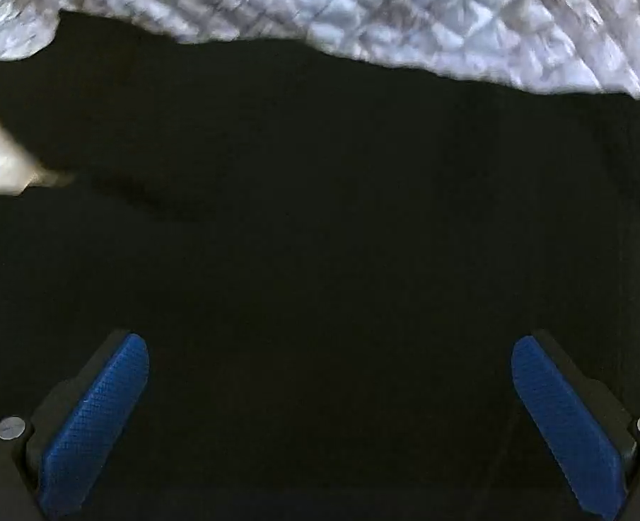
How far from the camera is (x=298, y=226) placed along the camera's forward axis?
19.7cm

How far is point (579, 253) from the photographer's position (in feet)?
0.549

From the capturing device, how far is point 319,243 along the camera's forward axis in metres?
0.193

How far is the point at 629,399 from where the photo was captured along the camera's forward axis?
13.9cm

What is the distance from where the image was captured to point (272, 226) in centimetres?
19.6

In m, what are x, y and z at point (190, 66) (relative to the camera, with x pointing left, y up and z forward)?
(0.097, 0.141, 0.288)

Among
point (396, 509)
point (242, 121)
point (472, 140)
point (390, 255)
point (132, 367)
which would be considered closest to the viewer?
point (132, 367)

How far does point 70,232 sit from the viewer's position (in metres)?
0.208

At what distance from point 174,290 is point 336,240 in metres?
0.076

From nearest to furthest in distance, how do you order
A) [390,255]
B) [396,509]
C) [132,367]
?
[132,367] < [396,509] < [390,255]

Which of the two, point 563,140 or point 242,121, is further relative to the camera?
point 242,121

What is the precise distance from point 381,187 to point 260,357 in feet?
0.319

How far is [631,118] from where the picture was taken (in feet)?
0.646

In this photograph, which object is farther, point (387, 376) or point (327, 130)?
point (327, 130)

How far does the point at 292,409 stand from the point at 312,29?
0.948 ft

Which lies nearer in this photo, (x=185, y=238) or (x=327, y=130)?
(x=185, y=238)

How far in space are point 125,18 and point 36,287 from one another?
300 millimetres

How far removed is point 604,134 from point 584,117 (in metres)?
0.019

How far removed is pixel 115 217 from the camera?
210 mm

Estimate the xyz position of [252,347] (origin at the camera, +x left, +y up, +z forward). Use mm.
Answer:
(27, -36, 174)

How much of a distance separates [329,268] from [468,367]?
0.071 metres

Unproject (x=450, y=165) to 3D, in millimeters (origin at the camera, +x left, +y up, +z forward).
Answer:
(-65, 46, 206)

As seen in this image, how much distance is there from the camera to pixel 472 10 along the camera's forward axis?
0.855ft
